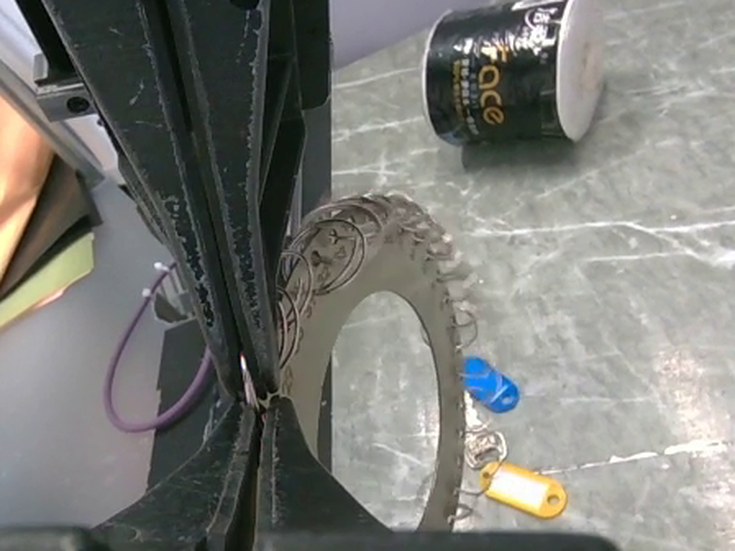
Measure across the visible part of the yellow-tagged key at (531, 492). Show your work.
Real size ≈ 4.8 cm
Opposite edges: (480, 474), (564, 505)
Apparent size = √((564 − 480)² + (505 − 474)²) = 90 px
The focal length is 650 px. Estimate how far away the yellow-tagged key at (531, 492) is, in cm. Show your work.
Depth = focal length × real size / apparent size = 650 × 4.8 / 90 = 34.7 cm
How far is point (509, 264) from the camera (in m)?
0.455
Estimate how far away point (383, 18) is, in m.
0.700
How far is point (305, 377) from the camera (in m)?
0.165
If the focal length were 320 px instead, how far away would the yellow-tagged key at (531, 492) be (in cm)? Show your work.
Depth = focal length × real size / apparent size = 320 × 4.8 / 90 = 17.1 cm
